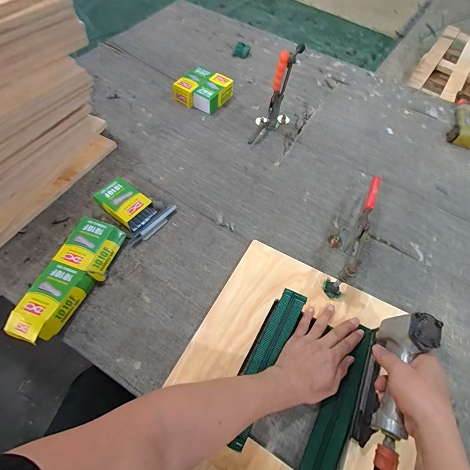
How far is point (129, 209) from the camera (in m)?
0.626
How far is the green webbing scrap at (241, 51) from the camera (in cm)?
102.5
